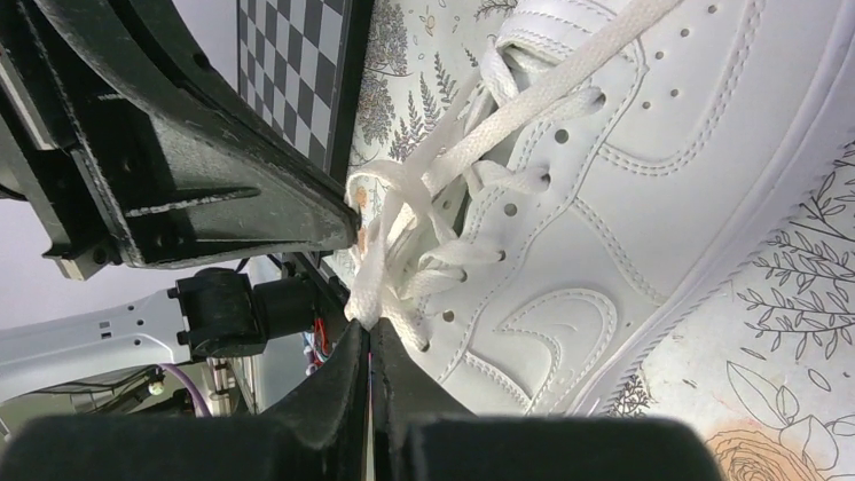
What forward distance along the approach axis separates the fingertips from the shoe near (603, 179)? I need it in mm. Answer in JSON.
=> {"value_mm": 28}
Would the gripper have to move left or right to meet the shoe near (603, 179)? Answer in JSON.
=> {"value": "right"}
